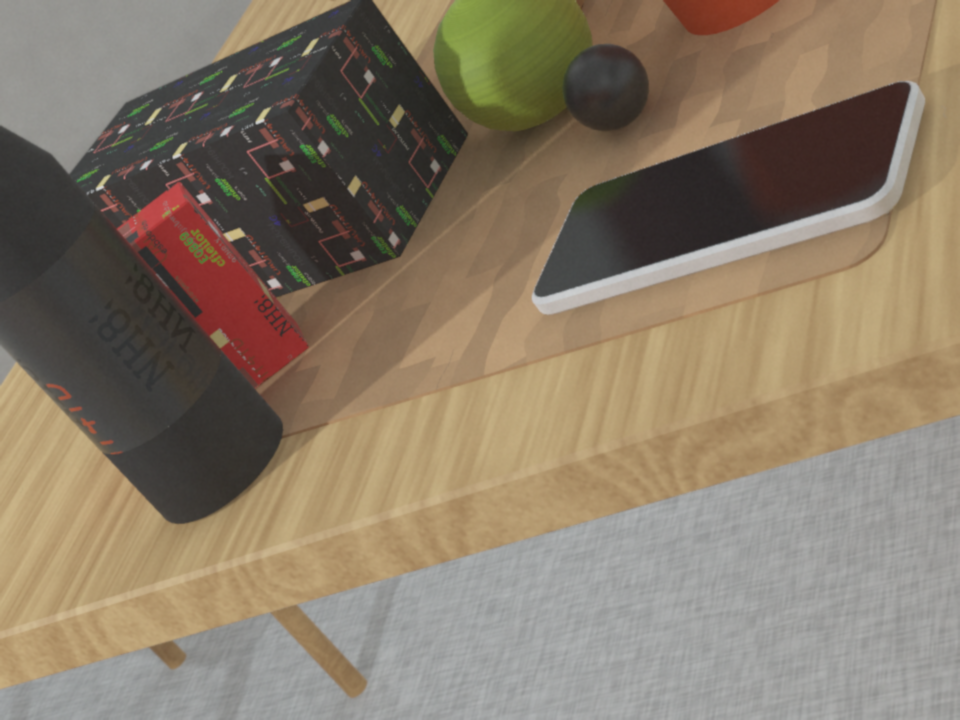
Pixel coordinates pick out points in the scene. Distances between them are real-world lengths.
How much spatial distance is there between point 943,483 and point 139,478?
1212mm

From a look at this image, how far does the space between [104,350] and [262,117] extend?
0.137m

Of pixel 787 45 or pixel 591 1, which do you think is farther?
pixel 591 1

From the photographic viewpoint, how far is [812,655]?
165.6 cm

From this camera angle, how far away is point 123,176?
0.772 metres

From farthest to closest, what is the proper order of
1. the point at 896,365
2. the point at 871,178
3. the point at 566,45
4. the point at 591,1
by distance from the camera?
1. the point at 591,1
2. the point at 566,45
3. the point at 871,178
4. the point at 896,365

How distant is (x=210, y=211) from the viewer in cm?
76.7

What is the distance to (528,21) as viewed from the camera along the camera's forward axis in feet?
2.381

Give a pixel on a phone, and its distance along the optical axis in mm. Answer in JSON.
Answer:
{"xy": [735, 199], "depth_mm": 603}

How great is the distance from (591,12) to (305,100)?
0.576ft

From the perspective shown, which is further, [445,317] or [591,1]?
[591,1]

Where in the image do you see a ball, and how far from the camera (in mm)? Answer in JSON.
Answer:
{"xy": [605, 87], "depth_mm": 694}

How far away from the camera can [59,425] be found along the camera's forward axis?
833mm

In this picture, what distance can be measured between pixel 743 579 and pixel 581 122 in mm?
1152

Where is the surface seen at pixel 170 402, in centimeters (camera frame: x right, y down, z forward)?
(-11.4, 1.6, 64.9)

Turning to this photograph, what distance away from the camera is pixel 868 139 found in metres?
0.581

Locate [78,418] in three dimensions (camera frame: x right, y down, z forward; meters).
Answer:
(-0.149, 0.022, 0.654)

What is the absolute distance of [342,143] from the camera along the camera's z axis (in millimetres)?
733

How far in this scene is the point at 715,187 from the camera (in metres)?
0.617
